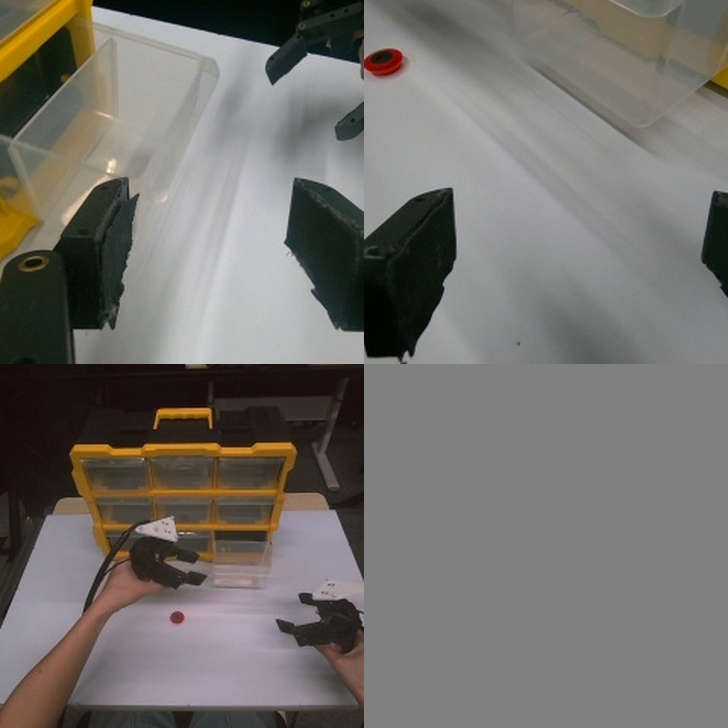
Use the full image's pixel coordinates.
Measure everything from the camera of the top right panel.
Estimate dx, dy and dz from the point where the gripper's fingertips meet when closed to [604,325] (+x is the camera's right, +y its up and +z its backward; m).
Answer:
(0.016, -0.055, -0.028)

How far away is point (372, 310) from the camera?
61mm

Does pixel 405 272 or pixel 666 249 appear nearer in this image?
pixel 405 272

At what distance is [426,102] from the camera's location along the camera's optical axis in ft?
0.76

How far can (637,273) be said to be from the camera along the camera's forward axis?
15.3 cm

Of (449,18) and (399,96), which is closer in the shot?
(399,96)

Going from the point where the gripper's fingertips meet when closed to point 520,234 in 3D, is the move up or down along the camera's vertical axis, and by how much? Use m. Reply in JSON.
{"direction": "down", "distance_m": 0.020}

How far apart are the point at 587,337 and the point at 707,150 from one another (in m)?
0.13

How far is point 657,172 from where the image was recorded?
187 mm

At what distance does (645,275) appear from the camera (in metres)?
0.15

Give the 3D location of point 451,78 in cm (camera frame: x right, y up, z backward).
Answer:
(-7.0, 7.7, -24.5)

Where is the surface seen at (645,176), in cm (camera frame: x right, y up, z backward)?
(5.6, 0.3, -18.5)

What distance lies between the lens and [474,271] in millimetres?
157

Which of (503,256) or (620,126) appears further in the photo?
(620,126)

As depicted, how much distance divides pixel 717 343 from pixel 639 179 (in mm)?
86

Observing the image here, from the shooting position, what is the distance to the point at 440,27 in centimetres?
28.7

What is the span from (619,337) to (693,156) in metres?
0.11

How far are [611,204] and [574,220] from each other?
23 mm

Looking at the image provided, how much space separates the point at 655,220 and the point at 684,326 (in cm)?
5.1

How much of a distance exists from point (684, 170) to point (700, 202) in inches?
0.85

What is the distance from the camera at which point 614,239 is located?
0.16 metres

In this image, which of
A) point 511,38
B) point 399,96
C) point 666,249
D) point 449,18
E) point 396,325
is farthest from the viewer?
point 449,18

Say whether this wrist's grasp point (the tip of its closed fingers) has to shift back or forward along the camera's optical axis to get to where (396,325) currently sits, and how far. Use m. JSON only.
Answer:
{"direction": "back", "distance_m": 0.050}

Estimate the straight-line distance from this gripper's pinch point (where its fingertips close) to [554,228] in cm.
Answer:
5.9

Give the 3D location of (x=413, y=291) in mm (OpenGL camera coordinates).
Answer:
(-27, -22, -66)

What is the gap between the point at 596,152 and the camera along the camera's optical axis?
197mm

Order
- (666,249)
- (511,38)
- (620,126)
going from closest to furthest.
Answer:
1. (666,249)
2. (620,126)
3. (511,38)
